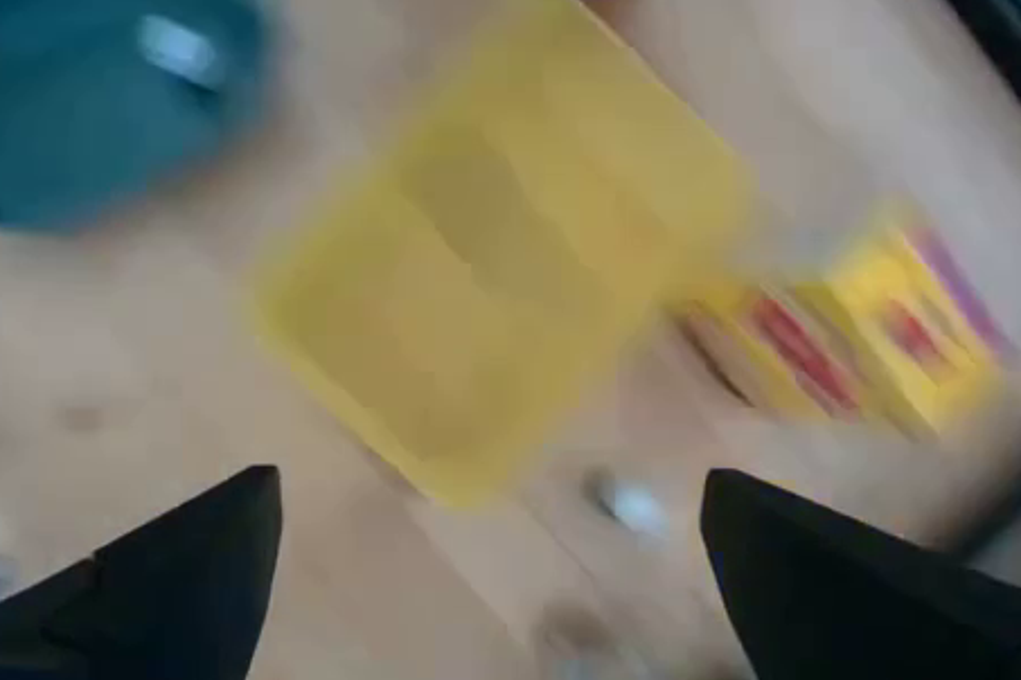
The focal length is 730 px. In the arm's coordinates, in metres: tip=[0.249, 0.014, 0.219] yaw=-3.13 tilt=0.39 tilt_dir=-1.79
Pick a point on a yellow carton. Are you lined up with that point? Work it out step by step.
Yellow carton: at (857, 343)
Where the gripper would land: (407, 426)
Error right in the image ≈ 0.146 m
Error up in the image ≈ 0.034 m
Image right, in the arm's axes = (cos(yaw), sin(yaw)) = (cos(-3.13), sin(-3.13)) = (-1.000, -0.012)
Image up, in the arm's axes = (-sin(yaw), cos(yaw)) = (0.012, -1.000)
Move = error right * image right + error up * image up = 0.146 * (-1.000, -0.012) + 0.034 * (0.012, -1.000) = (-0.146, -0.036) m
New position = tip + move = (0.249, 0.014) + (-0.146, -0.036) = (0.103, -0.022) m
Distance to move = sqrt((-0.146)^2 + (-0.036)^2) = 0.150 m
Lined up (within 0.02 m)? 0.150 >= 0.02, so no
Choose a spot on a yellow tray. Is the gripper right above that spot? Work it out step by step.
Yellow tray: at (467, 287)
Where the gripper would land: (407, 426)
Error right in the image ≈ 0.028 m
Error up in the image ≈ 0.067 m
Image right, in the arm's axes = (cos(yaw), sin(yaw)) = (cos(-3.13), sin(-3.13)) = (-1.000, -0.012)
Image up, in the arm's axes = (-sin(yaw), cos(yaw)) = (0.012, -1.000)
Move = error right * image right + error up * image up = 0.028 * (-1.000, -0.012) + 0.067 * (0.012, -1.000) = (-0.027, -0.067) m
New position = tip + move = (0.249, 0.014) + (-0.027, -0.067) = (0.222, -0.053) m
Distance to move = sqrt((-0.027)^2 + (-0.067)^2) = 0.072 m
Lined up (within 0.02 m)? 0.072 >= 0.02, so no
